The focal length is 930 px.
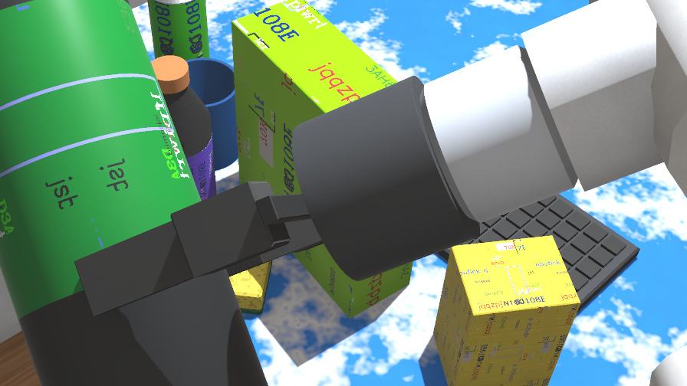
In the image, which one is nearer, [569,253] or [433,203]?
[433,203]

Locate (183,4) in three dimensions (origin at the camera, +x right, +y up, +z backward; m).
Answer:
(-0.144, 0.169, -0.836)

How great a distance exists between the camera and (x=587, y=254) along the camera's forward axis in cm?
80.8

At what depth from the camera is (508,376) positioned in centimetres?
70.8

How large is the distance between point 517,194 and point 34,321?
0.193 metres

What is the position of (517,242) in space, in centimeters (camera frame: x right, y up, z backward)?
(12.8, -3.6, -68.3)

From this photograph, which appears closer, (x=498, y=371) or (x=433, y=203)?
(x=433, y=203)

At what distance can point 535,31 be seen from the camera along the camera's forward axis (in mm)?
340

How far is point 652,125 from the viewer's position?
1.038 feet

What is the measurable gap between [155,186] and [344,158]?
84 mm

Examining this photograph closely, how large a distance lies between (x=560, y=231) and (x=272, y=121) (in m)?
0.279

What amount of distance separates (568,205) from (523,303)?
0.223 m

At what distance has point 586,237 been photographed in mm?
818

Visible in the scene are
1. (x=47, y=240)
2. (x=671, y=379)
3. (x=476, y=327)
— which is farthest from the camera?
(x=476, y=327)

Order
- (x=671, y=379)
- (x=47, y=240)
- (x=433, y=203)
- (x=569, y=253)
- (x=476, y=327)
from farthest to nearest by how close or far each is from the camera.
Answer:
1. (x=569, y=253)
2. (x=476, y=327)
3. (x=671, y=379)
4. (x=47, y=240)
5. (x=433, y=203)

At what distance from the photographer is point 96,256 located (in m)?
0.343

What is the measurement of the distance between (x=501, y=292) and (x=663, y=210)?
0.291 meters

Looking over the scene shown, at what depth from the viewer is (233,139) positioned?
0.862m

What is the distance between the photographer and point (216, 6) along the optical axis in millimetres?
1048

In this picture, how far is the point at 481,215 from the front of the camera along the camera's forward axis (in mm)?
347

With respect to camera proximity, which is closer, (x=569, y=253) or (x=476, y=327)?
(x=476, y=327)

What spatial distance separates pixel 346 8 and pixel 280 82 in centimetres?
39.6

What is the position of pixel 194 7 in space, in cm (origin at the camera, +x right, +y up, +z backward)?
(-13.6, 16.9, -84.5)
